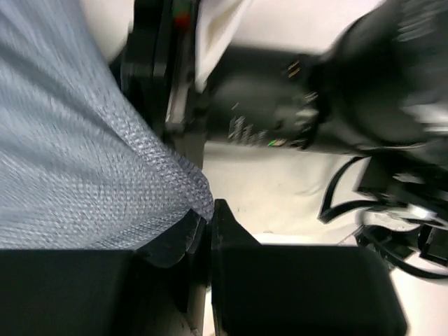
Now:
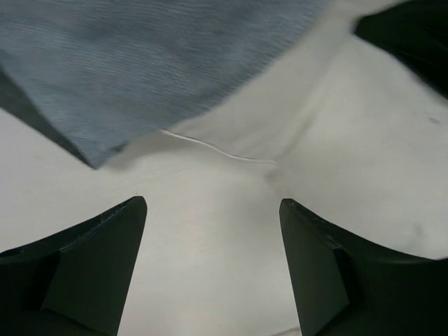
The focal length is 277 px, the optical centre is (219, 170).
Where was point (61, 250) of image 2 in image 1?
on the gripper
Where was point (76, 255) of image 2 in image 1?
on the gripper
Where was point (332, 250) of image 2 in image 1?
on the gripper
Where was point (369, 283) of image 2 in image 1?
on the gripper
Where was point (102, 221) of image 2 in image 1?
on the gripper
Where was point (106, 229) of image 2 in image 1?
on the gripper
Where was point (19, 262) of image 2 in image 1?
on the gripper
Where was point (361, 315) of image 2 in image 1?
on the gripper
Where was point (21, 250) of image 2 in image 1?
on the gripper
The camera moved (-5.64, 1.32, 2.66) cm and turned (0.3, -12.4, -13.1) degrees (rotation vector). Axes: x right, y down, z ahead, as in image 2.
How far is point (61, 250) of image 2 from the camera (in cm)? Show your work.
Same point in image 1: it moves with the camera, so can't triangulate
Depth by eye ~ 7.8 cm
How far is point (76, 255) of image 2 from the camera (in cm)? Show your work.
Same point in image 1: it moves with the camera, so can't triangulate
Depth by eye ~ 8.2 cm
